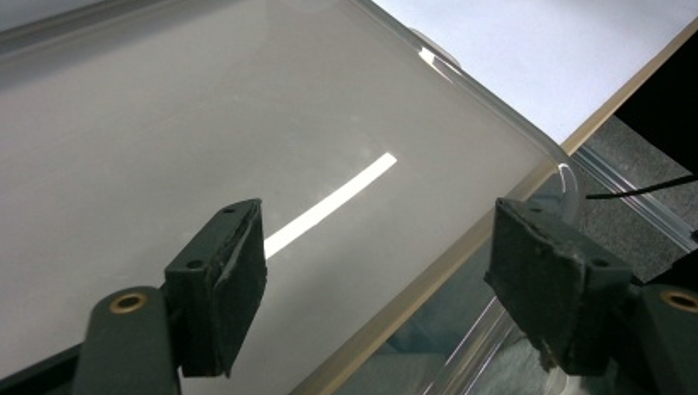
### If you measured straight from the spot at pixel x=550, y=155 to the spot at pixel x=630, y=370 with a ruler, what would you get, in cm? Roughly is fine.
15 centimeters

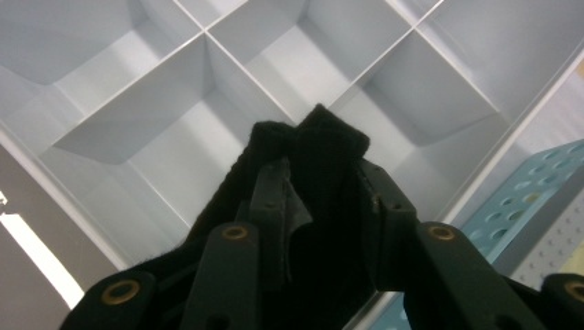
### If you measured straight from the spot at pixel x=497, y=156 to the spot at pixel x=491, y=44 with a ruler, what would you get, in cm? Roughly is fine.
12 centimeters

